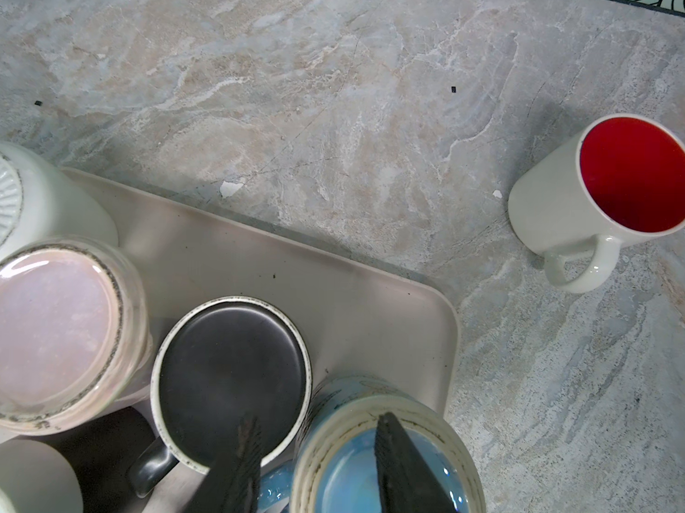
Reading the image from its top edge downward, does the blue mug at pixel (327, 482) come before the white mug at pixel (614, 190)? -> No
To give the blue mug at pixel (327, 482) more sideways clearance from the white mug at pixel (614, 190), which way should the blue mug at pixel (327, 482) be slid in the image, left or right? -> Left
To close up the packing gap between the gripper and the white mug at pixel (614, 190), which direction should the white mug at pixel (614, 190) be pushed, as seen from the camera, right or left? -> Left
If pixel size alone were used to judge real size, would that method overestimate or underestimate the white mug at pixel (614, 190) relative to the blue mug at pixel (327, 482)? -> Underestimate
